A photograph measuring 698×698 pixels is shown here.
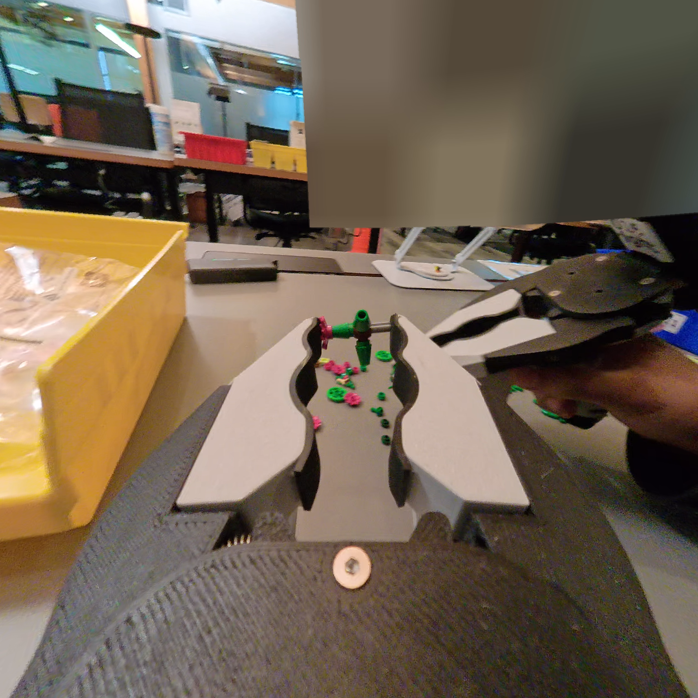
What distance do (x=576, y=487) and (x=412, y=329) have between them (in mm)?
71

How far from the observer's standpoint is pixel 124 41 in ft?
15.131

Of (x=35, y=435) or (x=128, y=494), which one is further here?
(x=35, y=435)

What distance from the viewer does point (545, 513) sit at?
60 millimetres

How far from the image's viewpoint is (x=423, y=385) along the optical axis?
93 mm

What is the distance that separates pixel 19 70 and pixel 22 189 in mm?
4448

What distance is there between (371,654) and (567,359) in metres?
0.173

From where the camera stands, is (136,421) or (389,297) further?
(389,297)

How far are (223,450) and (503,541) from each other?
61mm

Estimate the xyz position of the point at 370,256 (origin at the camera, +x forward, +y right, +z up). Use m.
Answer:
(0.740, 0.051, 0.217)

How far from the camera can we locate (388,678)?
39 mm

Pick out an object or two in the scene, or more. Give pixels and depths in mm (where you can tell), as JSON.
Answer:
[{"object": "clear plastic bag", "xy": [30, 301]}, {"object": "grey tabletop", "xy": [242, 309], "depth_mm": 417}]

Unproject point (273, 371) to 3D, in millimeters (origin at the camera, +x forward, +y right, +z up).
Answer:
(100, -23, -7)

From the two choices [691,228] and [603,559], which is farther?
[691,228]

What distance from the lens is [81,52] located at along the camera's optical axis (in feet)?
14.789

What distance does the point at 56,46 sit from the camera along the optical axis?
14.456 ft

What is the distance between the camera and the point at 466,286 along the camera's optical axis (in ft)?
1.991

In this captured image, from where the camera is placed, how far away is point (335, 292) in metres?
0.512
